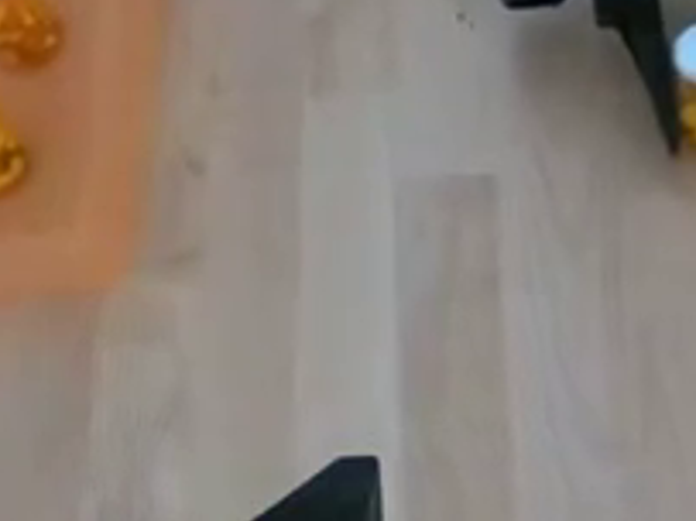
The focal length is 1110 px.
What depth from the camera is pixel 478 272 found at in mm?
504

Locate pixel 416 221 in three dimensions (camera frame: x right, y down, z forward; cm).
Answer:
(3.4, -1.8, 52.2)

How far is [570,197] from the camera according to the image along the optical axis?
51.1 cm

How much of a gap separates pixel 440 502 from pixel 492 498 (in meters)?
0.02

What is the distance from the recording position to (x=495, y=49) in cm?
55.4

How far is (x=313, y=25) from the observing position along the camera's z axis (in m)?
0.58

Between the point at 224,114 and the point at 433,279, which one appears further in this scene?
the point at 224,114

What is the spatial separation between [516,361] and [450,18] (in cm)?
18.9

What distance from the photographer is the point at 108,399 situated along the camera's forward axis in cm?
51.3

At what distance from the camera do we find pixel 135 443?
501 mm

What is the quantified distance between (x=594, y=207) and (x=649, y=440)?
11.4 centimetres

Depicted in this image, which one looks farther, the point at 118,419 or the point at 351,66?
the point at 351,66

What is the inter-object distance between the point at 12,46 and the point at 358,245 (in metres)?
0.21

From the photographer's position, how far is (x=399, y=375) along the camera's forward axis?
490mm

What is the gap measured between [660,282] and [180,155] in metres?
0.24

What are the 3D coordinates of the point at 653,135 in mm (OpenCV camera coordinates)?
(145, -59, 517)

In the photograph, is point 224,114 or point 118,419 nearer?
point 118,419

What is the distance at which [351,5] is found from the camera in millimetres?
583

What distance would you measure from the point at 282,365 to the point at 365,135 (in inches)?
4.82

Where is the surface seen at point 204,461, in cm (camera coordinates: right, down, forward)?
(-6.1, 8.8, 49.1)

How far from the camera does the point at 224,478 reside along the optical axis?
0.49 meters
